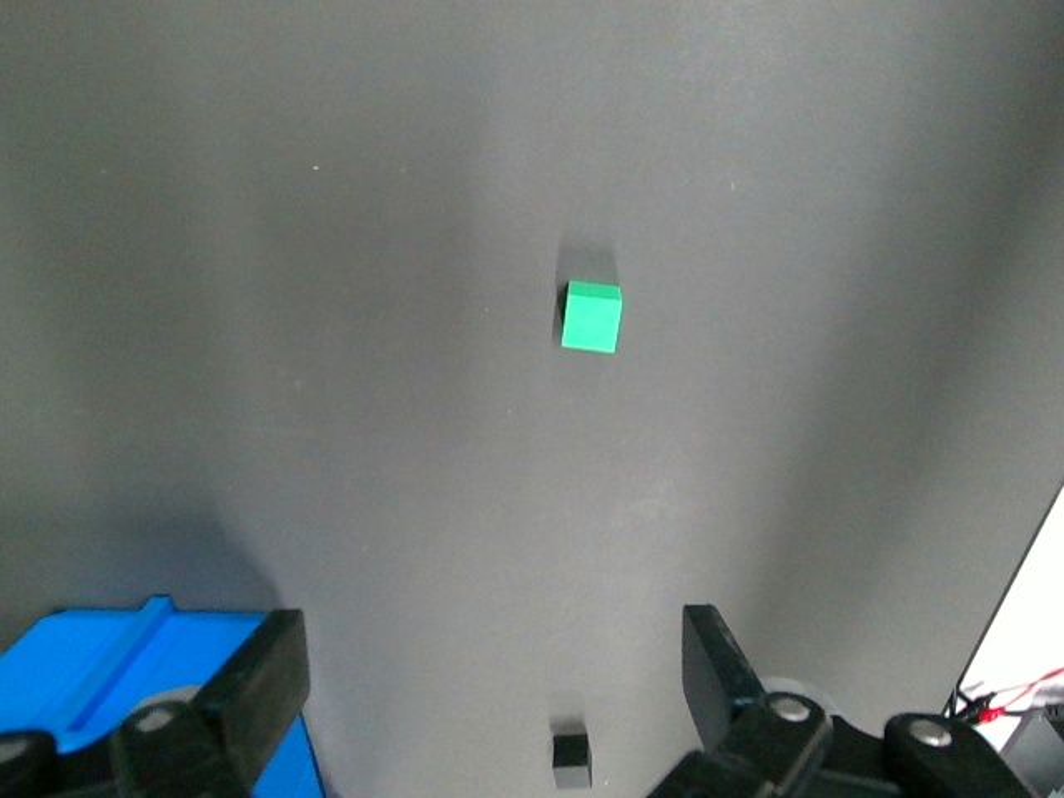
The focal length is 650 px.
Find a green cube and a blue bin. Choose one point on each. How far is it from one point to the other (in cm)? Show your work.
Green cube: pixel (592, 303), depth ≈ 41.8 cm
Blue bin: pixel (78, 672), depth ≈ 52.7 cm
Gap across the image ≈ 50.3 cm
Depth gap = 52.7 - 41.8 = 10.9 cm
Distance = sqrt(gap across the image^2 + depth gap^2) = sqrt(50.3^2 + 10.9^2) = 51.5 cm
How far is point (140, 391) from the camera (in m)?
0.500
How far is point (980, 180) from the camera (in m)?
0.397
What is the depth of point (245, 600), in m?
0.592
